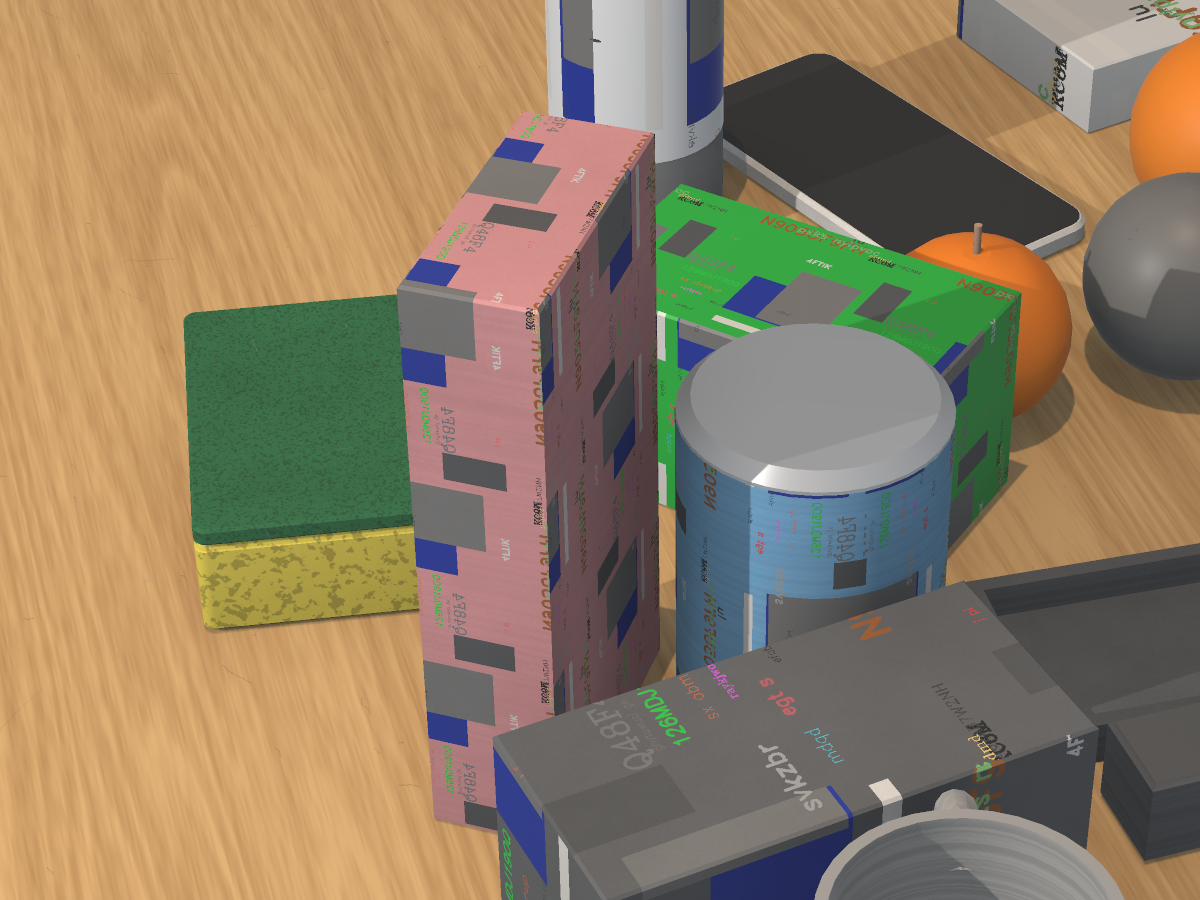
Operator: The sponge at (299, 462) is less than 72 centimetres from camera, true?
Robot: No.
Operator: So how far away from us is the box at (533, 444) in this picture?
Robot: 74.9 centimetres.
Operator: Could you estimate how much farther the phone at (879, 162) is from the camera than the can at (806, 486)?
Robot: 31.2 centimetres.
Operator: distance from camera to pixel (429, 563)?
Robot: 78.4 centimetres.
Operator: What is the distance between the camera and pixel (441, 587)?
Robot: 78.7 centimetres.
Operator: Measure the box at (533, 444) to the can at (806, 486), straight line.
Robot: 7.7 centimetres.
